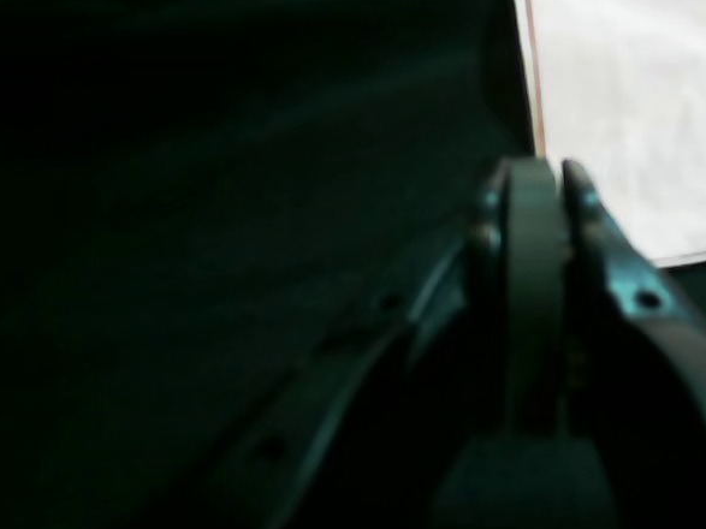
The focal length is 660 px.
Measured from the camera, point (556, 123) is 17.5 centimetres away.
In this photo, of point (403, 210) and point (213, 272), the more distant one is point (213, 272).
In this image, the depth of point (647, 149) is roughly 15.8 centimetres.
Straight-line distance, point (294, 149) to point (31, 459): 12.5 centimetres.
Point (294, 149) lies at roughly 22.5 centimetres from the camera.
